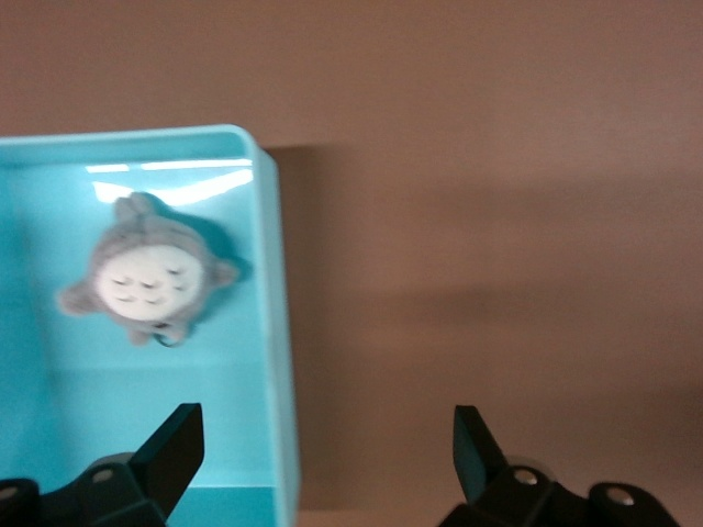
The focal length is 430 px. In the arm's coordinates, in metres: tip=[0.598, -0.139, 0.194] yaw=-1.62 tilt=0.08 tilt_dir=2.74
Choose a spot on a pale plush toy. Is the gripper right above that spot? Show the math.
Pale plush toy: at (155, 273)
Spot straight below the gripper: (349, 304)
Offset right in the picture: about -0.128 m
Offset up in the picture: about 0.040 m
Picture right, in the arm's axes = (cos(yaw), sin(yaw)) = (cos(-1.62), sin(-1.62)) = (-0.049, -0.999)
Picture up, in the arm's axes = (-sin(yaw), cos(yaw)) = (0.999, -0.049)
Move = offset right * picture right + offset up * picture up = -0.128 * (-0.049, -0.999) + 0.040 * (0.999, -0.049) = (0.046, 0.126) m
Target = tip + move = (0.598, -0.139) + (0.046, 0.126) = (0.644, -0.013) m
Length of the move = sqrt(0.046^2 + 0.126^2) = 0.134 m
Lined up (within 0.02 m)? 0.134 >= 0.02, so no
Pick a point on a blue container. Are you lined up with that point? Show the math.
Blue container: at (84, 394)
Spot straight below the gripper: (349, 304)
Offset right in the picture: about -0.242 m
Offset up in the picture: about -0.083 m
Picture right, in the arm's axes = (cos(yaw), sin(yaw)) = (cos(-1.62), sin(-1.62)) = (-0.049, -0.999)
Picture up, in the arm's axes = (-sin(yaw), cos(yaw)) = (0.999, -0.049)
Move = offset right * picture right + offset up * picture up = -0.242 * (-0.049, -0.999) + (-0.083) * (0.999, -0.049) = (-0.071, 0.246) m
Target = tip + move = (0.598, -0.139) + (-0.071, 0.246) = (0.527, 0.107) m
Length of the move = sqrt((-0.071)^2 + 0.246^2) = 0.256 m
Lined up (within 0.02 m)? 0.256 >= 0.02, so no
